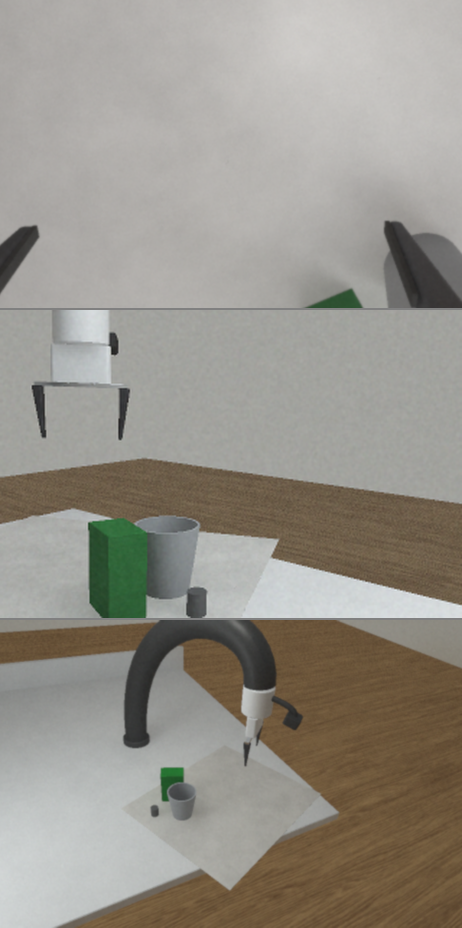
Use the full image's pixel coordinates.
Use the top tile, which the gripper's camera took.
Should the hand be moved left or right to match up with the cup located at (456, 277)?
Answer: Right.
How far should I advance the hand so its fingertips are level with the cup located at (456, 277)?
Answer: 10.8 cm.
